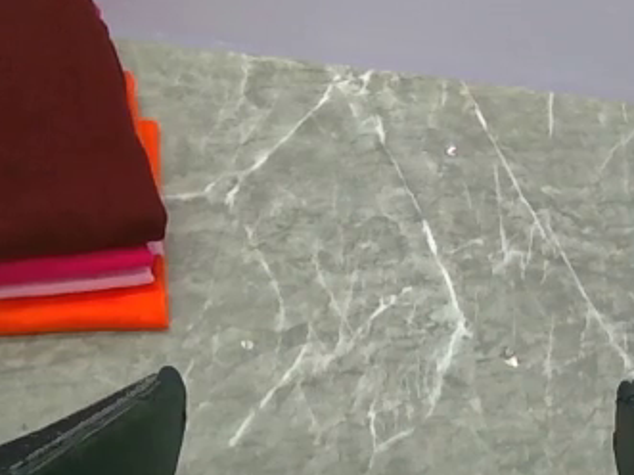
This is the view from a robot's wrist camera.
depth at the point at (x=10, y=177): 41.1 cm.
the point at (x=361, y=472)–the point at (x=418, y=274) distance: 15.6 cm.
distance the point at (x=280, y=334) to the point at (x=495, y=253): 18.2 cm.
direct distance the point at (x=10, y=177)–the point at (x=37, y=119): 4.3 cm.
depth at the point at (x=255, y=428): 43.1 cm.
